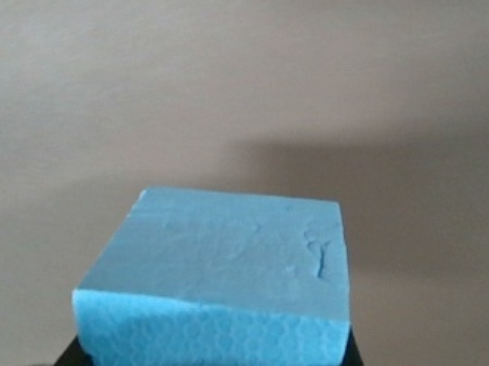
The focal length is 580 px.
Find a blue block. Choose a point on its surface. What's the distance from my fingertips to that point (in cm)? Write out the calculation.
Where the fingertips would meet: pixel (219, 359), depth ≈ 16.4 cm
Blue block: pixel (212, 305), depth ≈ 12.7 cm
Forward = object depth - fingertip depth = 12.7 - 16.4 = -3.7 cm
Right of the fingertips ≈ 0.1 cm
Down from the fingertips ≈ -2.6 cm
Straight-line distance = sqrt(forward^2 + right^2 + down^2) = sqrt((-3.7)^2 + 0.1^2 + (-2.6)^2) = 4.5 cm
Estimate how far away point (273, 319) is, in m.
0.126
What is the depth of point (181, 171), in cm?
23.4
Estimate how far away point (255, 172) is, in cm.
23.1
